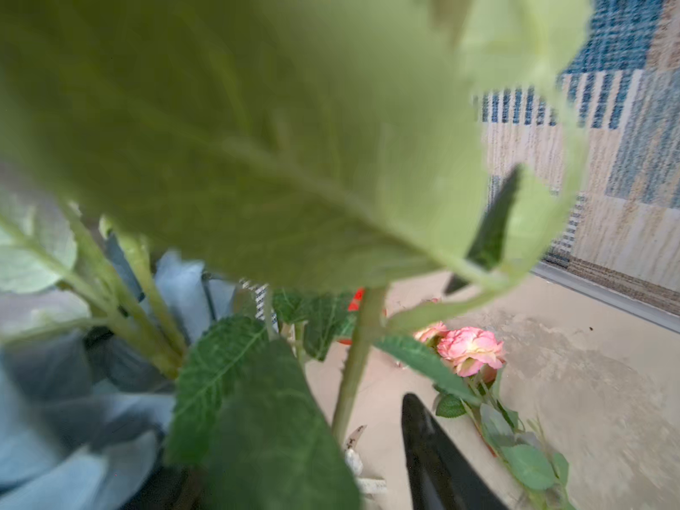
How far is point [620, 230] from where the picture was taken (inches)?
16.4 in
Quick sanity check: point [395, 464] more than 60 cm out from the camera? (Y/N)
N
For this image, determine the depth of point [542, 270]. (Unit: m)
0.482 m
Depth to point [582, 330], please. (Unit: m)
0.388 m
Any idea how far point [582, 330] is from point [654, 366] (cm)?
6.4 cm
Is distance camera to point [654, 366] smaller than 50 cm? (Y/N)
Y
